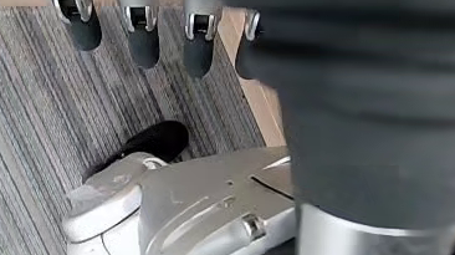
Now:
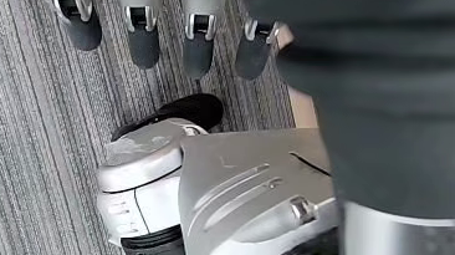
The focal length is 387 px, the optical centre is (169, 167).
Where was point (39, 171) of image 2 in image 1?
[14, 225]
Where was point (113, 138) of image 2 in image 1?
[81, 181]
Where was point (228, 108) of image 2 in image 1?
[193, 131]
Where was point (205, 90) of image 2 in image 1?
[168, 117]
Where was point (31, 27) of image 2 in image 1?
out of view
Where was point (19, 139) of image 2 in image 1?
out of view
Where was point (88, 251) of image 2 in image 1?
out of view
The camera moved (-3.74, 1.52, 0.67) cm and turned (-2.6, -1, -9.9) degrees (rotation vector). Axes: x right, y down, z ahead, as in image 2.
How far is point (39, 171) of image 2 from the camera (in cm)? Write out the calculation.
Match in image 1: (14, 225)
Lens distortion: small
Corrected for the turn = (14, 225) rotated by (2.6, 1, 9.9) degrees = (16, 180)
Shift in x = 16 - 39 = -23 px
Pixels from centre = 16 - 169 = -153 px
Depth = (focal length · move right - pixels from centre · move ahead) / shift = (387 · (-3.74) - (-153) · 0.67) / (-23) = (-1447.38 - (-102.51)) / (-23) = -1344.87 / (-23) = 58.5 cm
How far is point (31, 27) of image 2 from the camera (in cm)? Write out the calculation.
Match in image 1: out of view, so can't triangulate
Depth ≈ 58.1 cm
